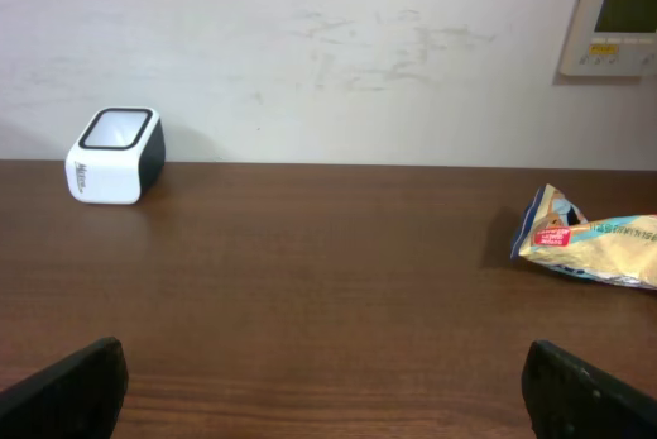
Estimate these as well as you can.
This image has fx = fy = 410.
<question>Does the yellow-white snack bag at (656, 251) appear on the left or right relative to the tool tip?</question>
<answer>I'm going with right.</answer>
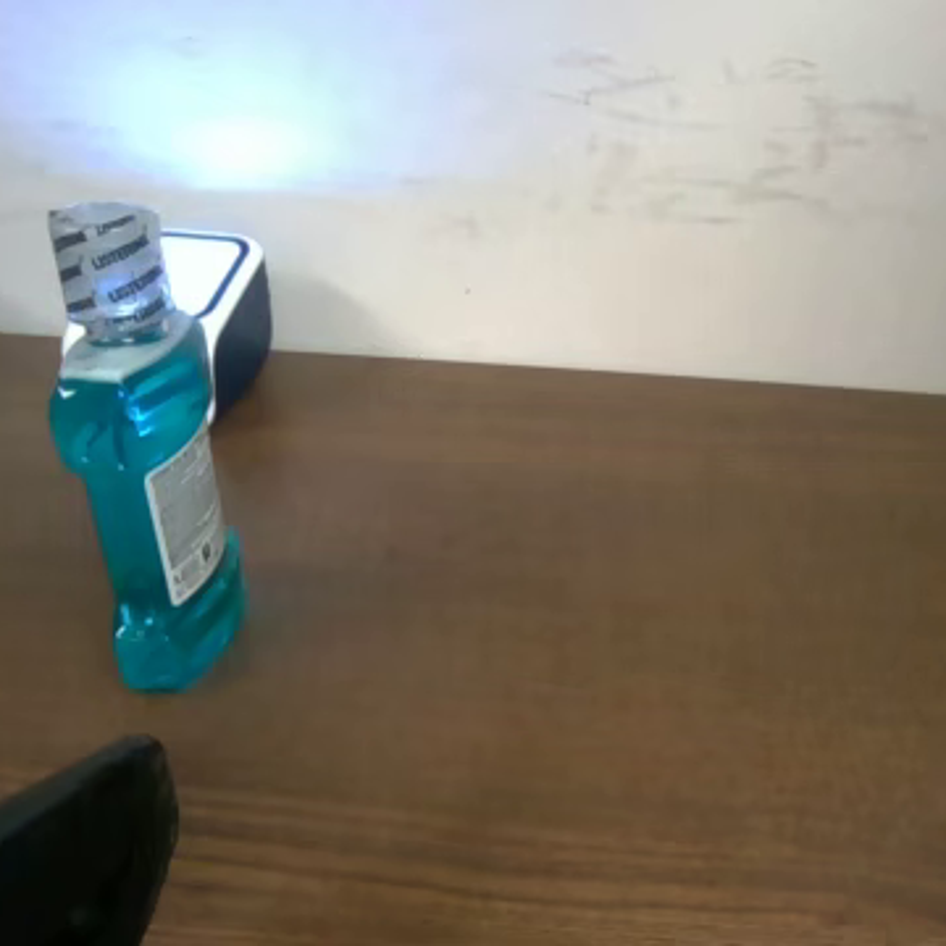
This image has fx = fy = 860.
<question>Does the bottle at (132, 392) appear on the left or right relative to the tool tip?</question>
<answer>I'm going with left.</answer>
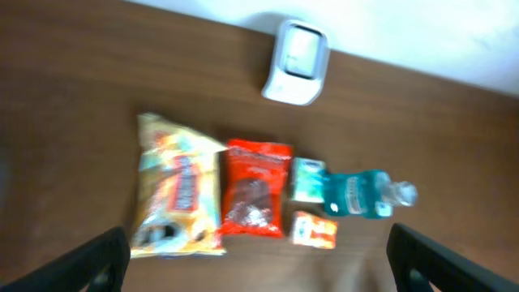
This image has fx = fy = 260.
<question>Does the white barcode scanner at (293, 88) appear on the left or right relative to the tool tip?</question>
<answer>I'm going with right.</answer>
